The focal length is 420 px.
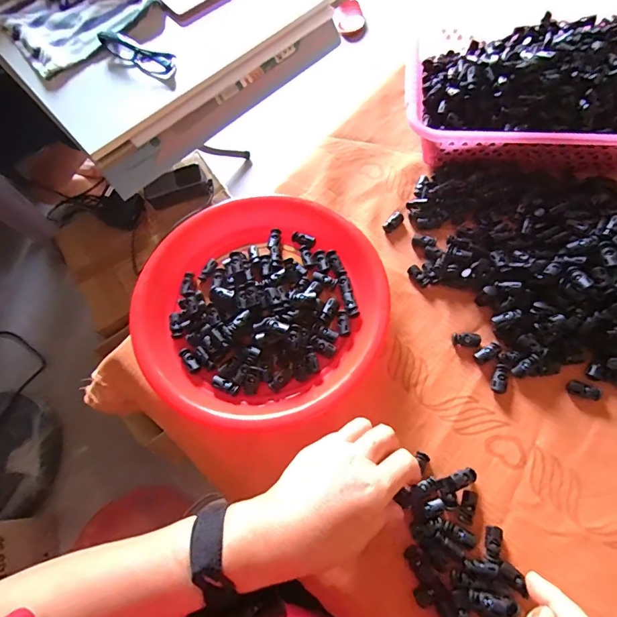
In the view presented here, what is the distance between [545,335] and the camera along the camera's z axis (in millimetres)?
407

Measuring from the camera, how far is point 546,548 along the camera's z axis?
0.350 meters

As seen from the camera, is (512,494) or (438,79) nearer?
(512,494)

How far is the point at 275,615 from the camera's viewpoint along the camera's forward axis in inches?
11.95

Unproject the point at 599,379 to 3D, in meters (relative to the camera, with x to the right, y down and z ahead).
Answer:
(0.279, 0.068, 0.398)

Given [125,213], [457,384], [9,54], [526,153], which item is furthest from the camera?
[125,213]

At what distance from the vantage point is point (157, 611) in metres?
0.275

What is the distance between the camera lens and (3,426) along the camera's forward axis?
3.094 feet

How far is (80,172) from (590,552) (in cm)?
126.1

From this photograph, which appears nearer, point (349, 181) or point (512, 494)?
point (512, 494)

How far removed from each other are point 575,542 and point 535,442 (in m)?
0.083

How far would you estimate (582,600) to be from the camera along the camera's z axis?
13.18 inches

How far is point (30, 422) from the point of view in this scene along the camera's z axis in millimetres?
935

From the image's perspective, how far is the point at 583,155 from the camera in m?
0.467

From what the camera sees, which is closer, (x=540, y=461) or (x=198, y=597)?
(x=198, y=597)

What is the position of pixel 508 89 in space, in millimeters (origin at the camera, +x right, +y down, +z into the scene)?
(216, -237, 451)

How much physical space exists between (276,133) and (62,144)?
1.867ft

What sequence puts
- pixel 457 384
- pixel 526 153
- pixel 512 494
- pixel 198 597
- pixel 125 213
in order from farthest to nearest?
1. pixel 125 213
2. pixel 526 153
3. pixel 457 384
4. pixel 512 494
5. pixel 198 597

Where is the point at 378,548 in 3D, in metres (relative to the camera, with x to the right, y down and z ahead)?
(0.061, 0.209, 0.362)

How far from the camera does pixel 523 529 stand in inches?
14.09

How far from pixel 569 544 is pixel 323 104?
1285mm

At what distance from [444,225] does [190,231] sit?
29.3 centimetres

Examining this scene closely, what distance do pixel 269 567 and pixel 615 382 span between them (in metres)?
0.354
